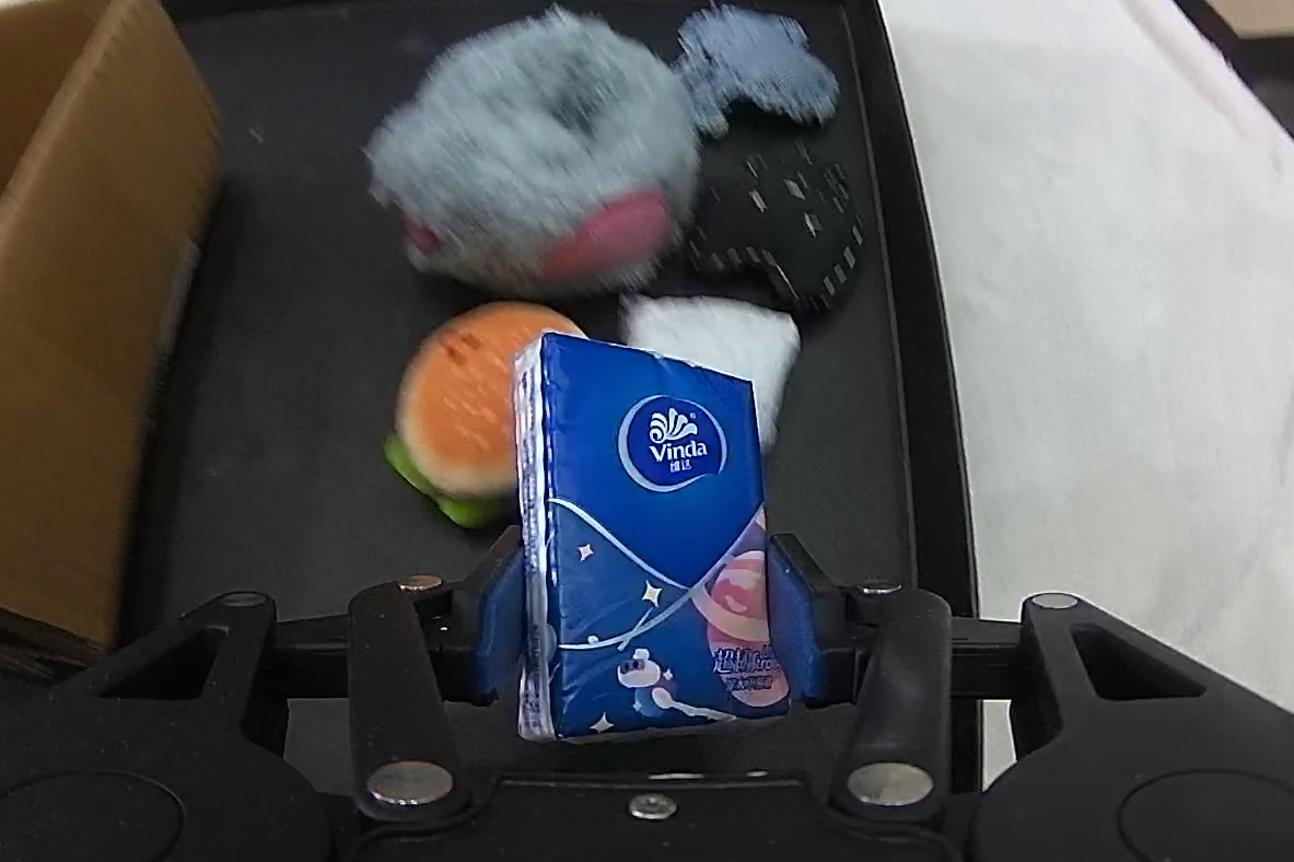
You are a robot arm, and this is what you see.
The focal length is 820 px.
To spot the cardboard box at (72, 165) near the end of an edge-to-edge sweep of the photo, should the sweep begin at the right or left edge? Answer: right
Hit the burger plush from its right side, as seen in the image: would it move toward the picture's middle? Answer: no
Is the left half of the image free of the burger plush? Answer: no
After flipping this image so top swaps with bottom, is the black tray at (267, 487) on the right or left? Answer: left
